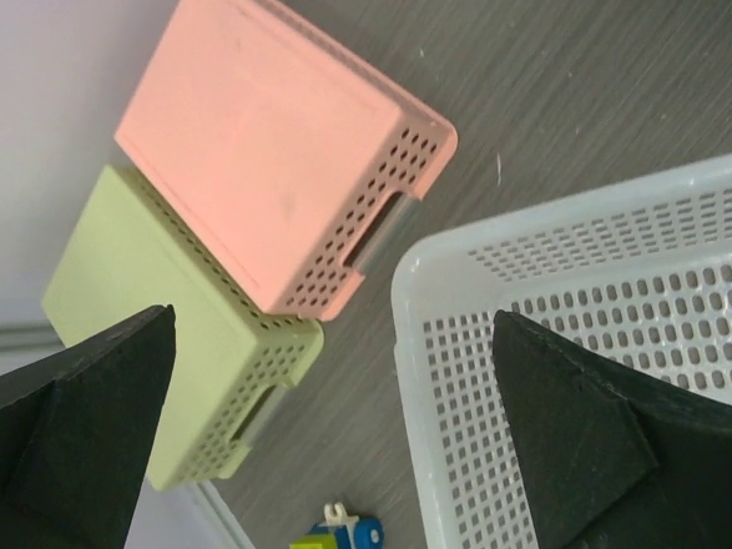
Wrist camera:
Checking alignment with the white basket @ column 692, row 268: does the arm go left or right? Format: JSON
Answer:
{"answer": "right"}
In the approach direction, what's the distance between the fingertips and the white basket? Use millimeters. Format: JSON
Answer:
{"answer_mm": 129}
